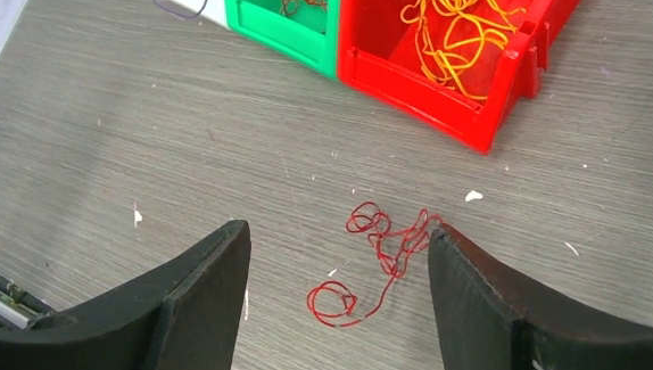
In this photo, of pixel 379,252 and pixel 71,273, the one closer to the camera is pixel 379,252.
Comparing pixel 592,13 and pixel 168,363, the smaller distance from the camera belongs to pixel 168,363.
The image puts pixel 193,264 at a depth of 10.8 centimetres.
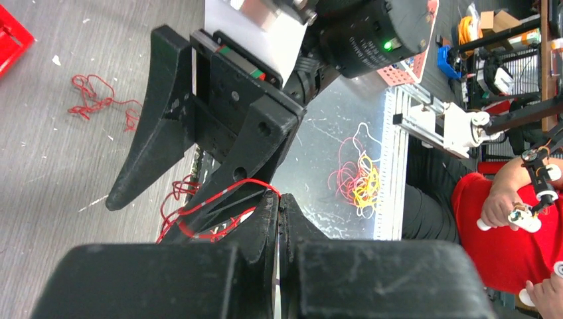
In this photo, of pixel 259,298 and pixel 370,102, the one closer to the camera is pixel 259,298.
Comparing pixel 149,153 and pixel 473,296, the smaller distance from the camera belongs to pixel 473,296.
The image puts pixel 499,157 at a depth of 300.6 centimetres.
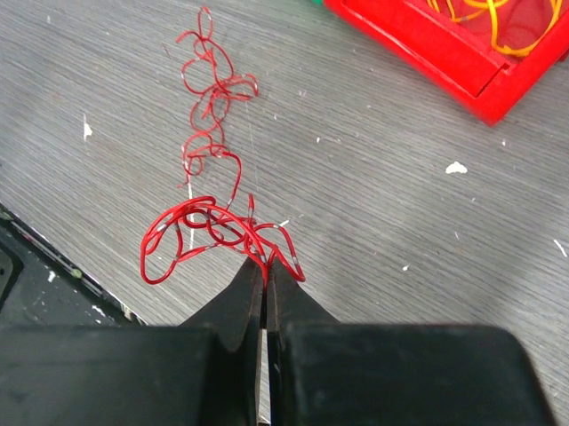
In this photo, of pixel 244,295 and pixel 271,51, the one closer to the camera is pixel 244,295.
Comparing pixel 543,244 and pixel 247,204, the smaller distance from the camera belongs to pixel 543,244.
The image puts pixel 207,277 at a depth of 26.4 centimetres.
